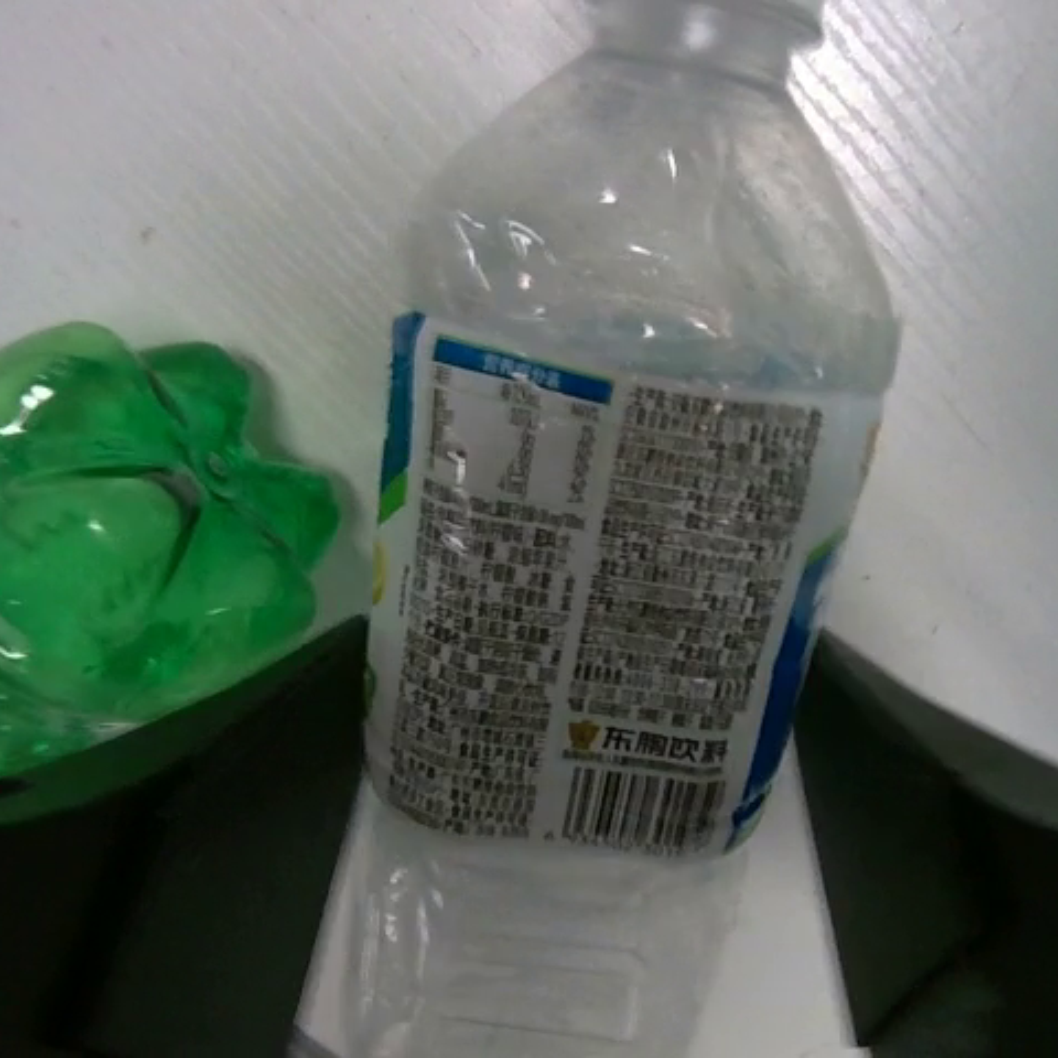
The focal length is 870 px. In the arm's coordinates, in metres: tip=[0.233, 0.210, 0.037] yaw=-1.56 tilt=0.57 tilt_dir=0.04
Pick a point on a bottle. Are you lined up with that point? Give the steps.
Bottle: pixel (591, 461)
Going straight down, the gripper lands at: (583, 638)
Error right in the picture ≈ 0.003 m
Error up in the picture ≈ 0.039 m
Picture right, in the arm's axes = (cos(yaw), sin(yaw)) = (cos(-1.56), sin(-1.56)) = (0.011, -1.000)
Picture up, in the arm's axes = (-sin(yaw), cos(yaw)) = (1.000, 0.011)
Move = error right * picture right + error up * picture up = 0.003 * (0.011, -1.000) + 0.039 * (1.000, 0.011) = (0.039, -0.003) m
Target = tip + move = (0.233, 0.210) + (0.039, -0.003) = (0.272, 0.207) m
Length of the move = sqrt(0.039^2 + (-0.003)^2) = 0.039 m
Lined up (within 0.02 m)? 0.039 >= 0.02, so no
